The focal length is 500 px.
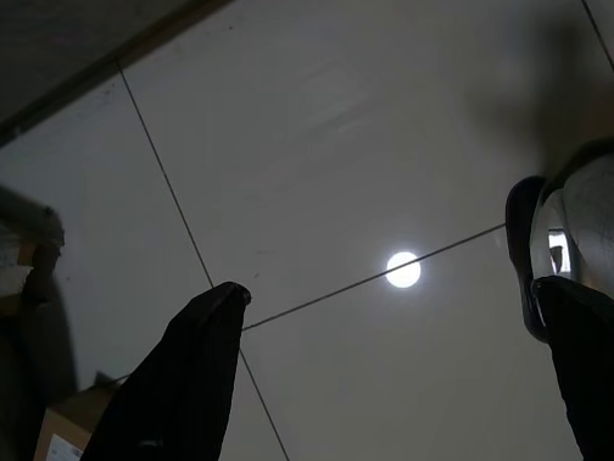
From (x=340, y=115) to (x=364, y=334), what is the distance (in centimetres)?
28.0

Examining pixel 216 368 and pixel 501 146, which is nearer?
pixel 216 368

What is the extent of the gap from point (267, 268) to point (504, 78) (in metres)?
0.375

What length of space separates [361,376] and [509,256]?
9.58 inches

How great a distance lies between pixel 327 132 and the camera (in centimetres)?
62.1

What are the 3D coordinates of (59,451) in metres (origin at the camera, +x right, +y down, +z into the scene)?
(-0.319, 0.286, 0.671)

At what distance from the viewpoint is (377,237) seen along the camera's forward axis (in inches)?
24.53

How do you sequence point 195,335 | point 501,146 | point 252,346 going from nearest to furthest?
1. point 195,335
2. point 501,146
3. point 252,346

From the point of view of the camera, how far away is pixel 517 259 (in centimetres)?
55.8

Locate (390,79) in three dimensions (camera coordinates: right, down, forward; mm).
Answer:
(100, -181, 591)

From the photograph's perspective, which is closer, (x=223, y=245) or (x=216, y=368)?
(x=216, y=368)

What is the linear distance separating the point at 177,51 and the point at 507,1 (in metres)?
0.415

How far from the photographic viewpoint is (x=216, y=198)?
676mm

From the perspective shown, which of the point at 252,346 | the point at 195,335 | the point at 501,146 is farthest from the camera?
the point at 252,346

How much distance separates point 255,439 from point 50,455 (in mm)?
263

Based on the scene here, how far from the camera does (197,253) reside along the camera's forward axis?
27.29 inches

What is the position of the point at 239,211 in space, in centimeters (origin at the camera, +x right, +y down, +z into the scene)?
(-8.8, -2.6, 66.9)

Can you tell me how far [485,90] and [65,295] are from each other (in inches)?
25.62

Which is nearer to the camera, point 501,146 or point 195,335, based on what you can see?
point 195,335

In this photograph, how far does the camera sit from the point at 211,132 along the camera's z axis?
2.185ft

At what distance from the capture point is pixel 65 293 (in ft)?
2.507

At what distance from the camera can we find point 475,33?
1.831 ft

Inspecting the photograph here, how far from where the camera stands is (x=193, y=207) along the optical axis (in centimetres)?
68.7
